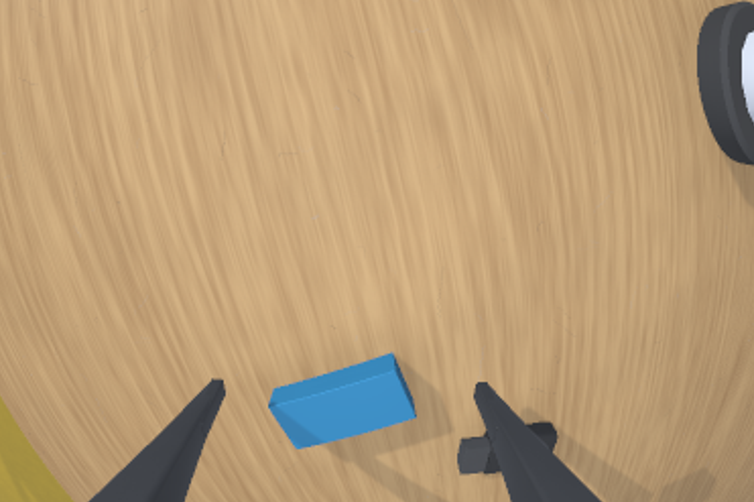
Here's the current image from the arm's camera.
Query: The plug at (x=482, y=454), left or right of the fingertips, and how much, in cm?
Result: right by 6.6 centimetres
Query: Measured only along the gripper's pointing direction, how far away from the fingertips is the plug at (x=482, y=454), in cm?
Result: ~0.7 centimetres
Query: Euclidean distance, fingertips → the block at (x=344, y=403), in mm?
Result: ~15 millimetres
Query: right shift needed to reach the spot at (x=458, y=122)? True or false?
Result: true
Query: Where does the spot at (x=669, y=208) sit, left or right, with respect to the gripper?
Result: right
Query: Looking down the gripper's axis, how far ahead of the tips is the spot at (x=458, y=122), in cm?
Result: ~2.4 centimetres
